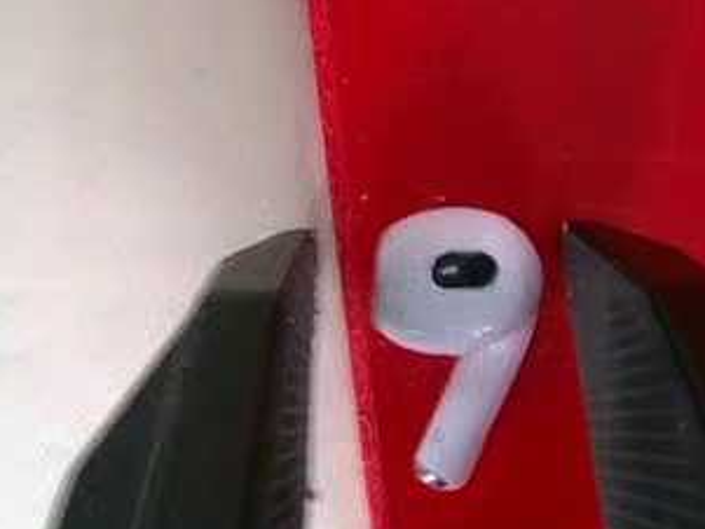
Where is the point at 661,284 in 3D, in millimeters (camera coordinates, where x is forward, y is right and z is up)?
(78, 26, -2)

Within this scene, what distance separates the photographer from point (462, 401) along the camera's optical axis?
4.15 inches

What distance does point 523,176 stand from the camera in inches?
4.25

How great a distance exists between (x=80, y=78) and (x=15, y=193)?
0.016m

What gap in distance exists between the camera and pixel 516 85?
0.106 meters

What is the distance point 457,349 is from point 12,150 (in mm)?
57

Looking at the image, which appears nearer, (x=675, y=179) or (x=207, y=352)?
(x=207, y=352)

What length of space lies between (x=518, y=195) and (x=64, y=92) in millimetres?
55

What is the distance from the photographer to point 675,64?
0.106 meters

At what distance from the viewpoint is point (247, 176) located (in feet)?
0.360

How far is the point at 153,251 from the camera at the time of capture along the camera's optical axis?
112 mm

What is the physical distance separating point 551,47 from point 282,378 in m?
0.054

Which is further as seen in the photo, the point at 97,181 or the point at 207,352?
the point at 97,181

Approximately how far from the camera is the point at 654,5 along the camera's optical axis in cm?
10.5

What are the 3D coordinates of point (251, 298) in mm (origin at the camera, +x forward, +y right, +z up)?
(80, -8, -3)

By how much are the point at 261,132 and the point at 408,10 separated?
0.022 meters

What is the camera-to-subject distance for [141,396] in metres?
0.072

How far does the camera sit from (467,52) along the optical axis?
0.344 feet

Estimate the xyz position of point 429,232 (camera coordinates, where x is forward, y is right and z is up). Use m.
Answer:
(0.100, 0.008, 0.003)
